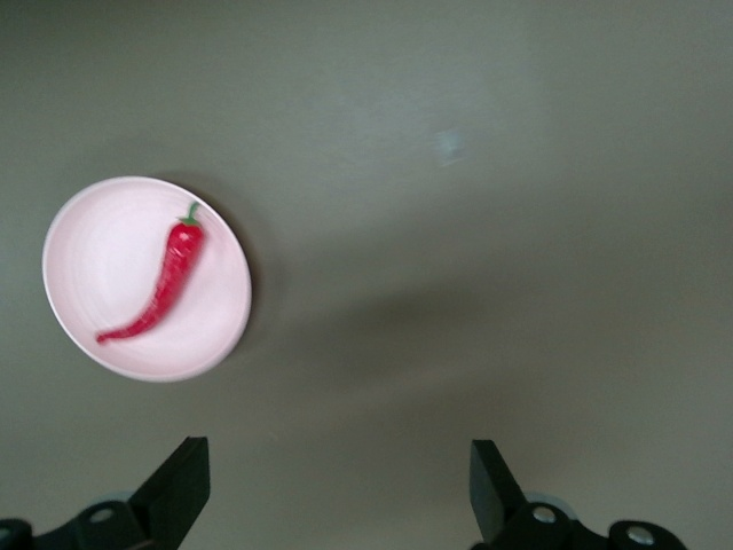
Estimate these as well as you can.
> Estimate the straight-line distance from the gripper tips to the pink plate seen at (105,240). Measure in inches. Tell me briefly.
Estimated at 14.8 inches.
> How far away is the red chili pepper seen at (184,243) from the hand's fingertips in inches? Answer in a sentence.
Distance is 12.2 inches.
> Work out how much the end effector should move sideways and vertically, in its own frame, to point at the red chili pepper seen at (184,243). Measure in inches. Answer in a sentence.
It's 6.4 inches left and 2.9 inches up.
